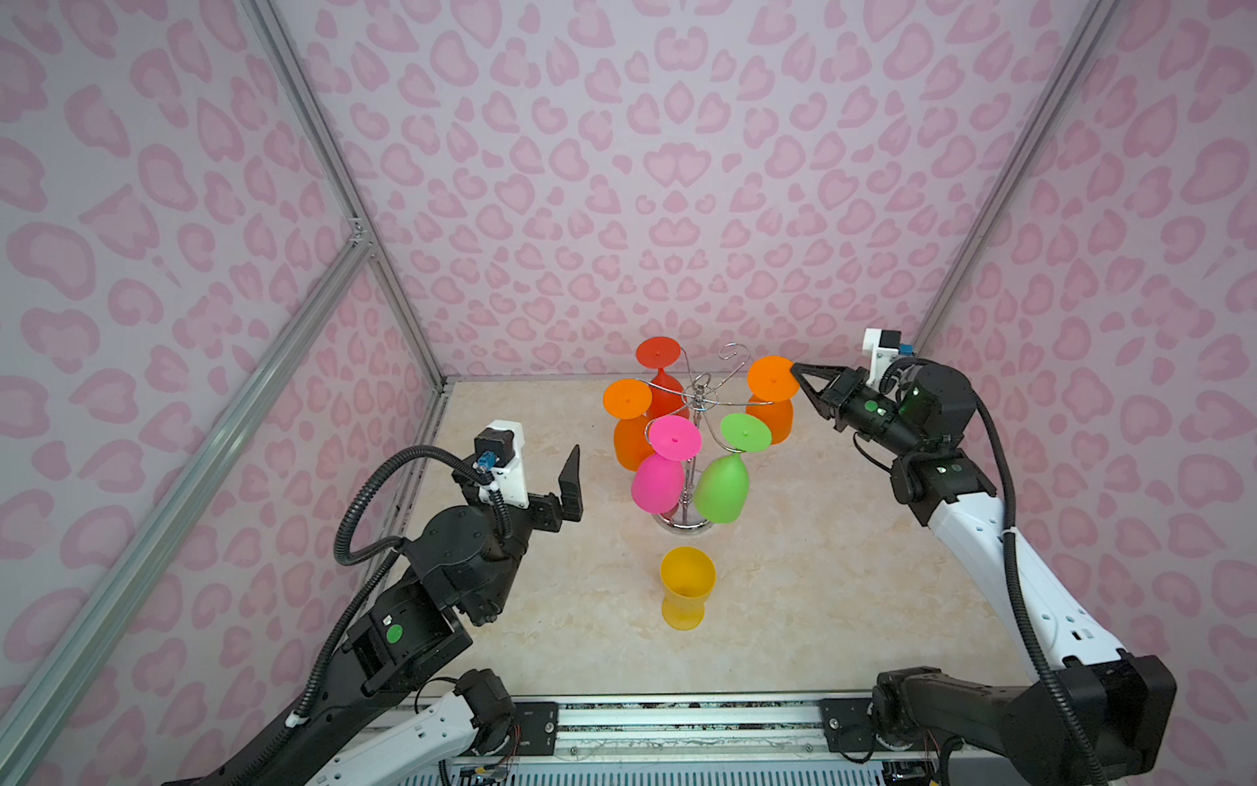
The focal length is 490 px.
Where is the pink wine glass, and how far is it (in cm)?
(675, 440), 68.9 cm
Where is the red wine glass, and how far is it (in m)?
(660, 353), 0.815 m
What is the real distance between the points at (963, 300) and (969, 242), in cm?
12.6
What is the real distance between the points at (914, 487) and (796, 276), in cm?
63.3
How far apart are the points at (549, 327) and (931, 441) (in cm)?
84.5
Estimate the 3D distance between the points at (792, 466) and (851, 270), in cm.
43.8
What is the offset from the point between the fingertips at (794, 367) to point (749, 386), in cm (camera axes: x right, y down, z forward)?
-6.6, 2.8, -0.7
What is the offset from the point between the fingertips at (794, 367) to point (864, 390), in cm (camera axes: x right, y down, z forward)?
7.1, 3.7, -7.0
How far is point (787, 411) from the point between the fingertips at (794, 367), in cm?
11.8
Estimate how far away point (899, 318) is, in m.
1.141
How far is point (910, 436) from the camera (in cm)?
60.1
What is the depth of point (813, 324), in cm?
115.5
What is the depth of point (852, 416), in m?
0.645
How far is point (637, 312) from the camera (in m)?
1.123
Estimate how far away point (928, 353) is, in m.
1.185
